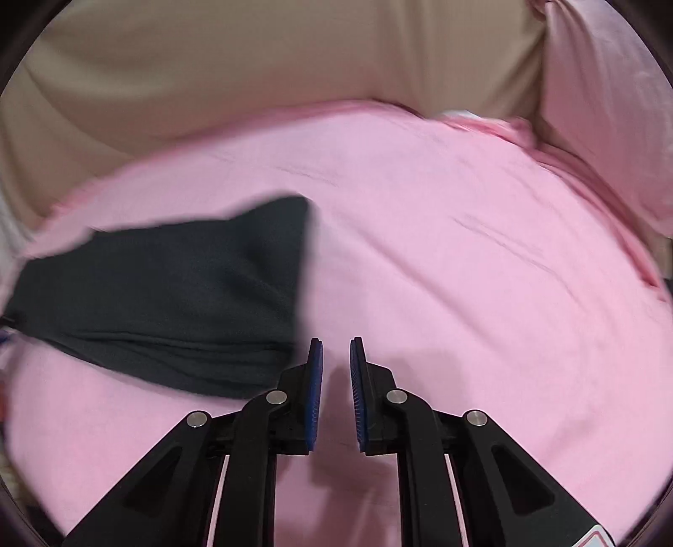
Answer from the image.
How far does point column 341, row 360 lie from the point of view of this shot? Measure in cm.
~13.8 cm
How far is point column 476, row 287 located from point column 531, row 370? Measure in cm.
~6.8 cm
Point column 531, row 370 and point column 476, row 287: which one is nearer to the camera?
point column 531, row 370
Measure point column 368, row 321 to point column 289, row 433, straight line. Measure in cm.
~9.3 cm
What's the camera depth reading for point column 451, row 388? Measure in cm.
~11.9 cm
